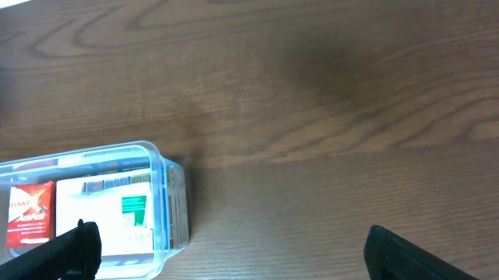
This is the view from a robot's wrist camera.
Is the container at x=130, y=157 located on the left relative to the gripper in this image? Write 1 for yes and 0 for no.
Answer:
1
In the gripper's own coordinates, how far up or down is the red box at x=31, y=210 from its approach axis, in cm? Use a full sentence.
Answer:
For the arm to point straight at the red box at x=31, y=210, its up/down shift in the end effector's frame is 13.7 centimetres down.
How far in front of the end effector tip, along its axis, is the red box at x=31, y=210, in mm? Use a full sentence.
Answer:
In the gripper's forward direction, the gap from the tips to the red box at x=31, y=210 measures 195 millimetres.
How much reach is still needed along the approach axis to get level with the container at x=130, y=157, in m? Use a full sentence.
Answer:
In the gripper's forward direction, the gap from the tips to the container at x=130, y=157 measures 0.197 metres.
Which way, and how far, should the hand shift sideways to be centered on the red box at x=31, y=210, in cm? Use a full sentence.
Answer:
Centering the tool tip on the red box at x=31, y=210 calls for a sideways translation of 25.1 centimetres to the left.
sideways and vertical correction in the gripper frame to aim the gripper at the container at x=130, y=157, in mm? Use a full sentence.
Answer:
Aligning the claw with the container at x=130, y=157 in the gripper's own frame takes 115 millimetres to the left and 64 millimetres down.
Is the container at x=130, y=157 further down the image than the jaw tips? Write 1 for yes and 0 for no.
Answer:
0.
